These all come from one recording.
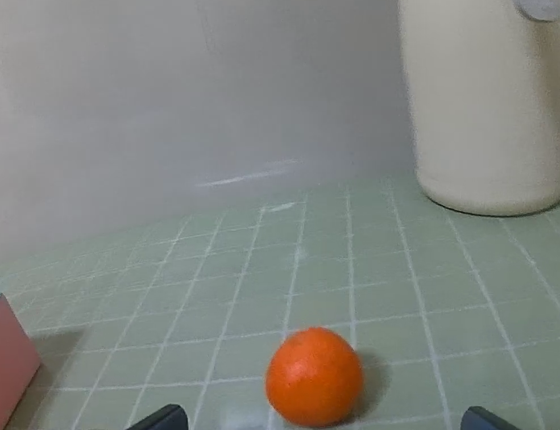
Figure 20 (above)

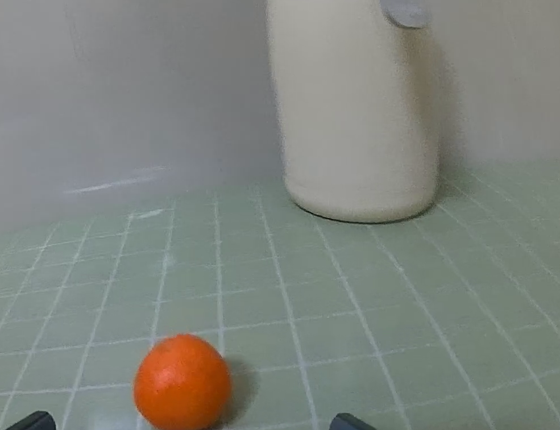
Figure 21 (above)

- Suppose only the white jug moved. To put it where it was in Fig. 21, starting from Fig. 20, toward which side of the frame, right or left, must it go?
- Left.
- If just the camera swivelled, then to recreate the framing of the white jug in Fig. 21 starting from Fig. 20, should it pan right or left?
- Right.
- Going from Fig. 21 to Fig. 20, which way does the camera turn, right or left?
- Left.
